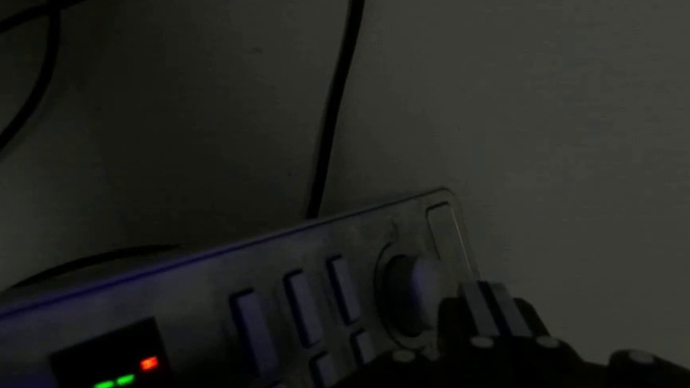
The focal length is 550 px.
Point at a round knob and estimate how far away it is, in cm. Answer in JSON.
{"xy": [412, 275], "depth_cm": 21.6}
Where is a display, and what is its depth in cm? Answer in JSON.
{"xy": [114, 375], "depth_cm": 12.3}
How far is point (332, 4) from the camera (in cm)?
31.9
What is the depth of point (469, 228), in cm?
30.1
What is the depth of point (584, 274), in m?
0.274
